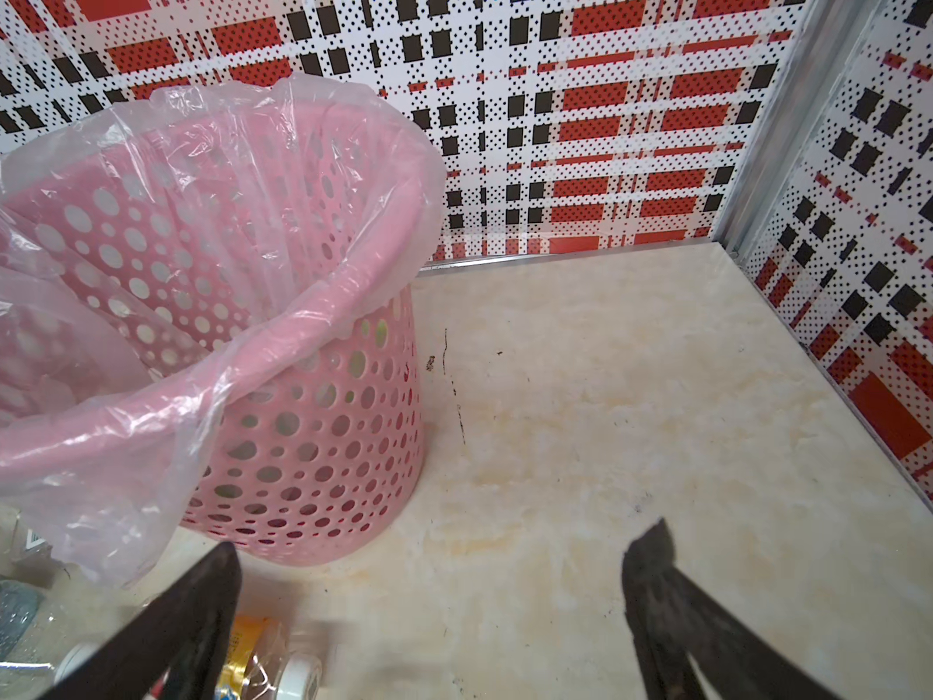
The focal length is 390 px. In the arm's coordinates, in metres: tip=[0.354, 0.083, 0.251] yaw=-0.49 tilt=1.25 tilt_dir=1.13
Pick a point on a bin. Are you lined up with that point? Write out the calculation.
Bin: pixel (323, 449)
Going straight down, the gripper lands at: (474, 697)
Gap right in the picture ~ -0.064 m
Gap up in the picture ~ 0.078 m
Picture right, in the arm's axes = (cos(yaw), sin(yaw)) = (cos(-0.49), sin(-0.49)) = (0.882, -0.471)
Picture up, in the arm's axes = (-sin(yaw), cos(yaw)) = (0.471, 0.882)
Move = gap right * picture right + gap up * picture up = -0.064 * (0.882, -0.471) + 0.078 * (0.471, 0.882) = (-0.020, 0.099) m
Goal = tip + move = (0.354, 0.083) + (-0.020, 0.099) = (0.334, 0.182) m
Distance to move = sqrt((-0.020)**2 + 0.099**2) = 0.101 m
Lined up (within 0.02 m)? 0.101 >= 0.02, so no
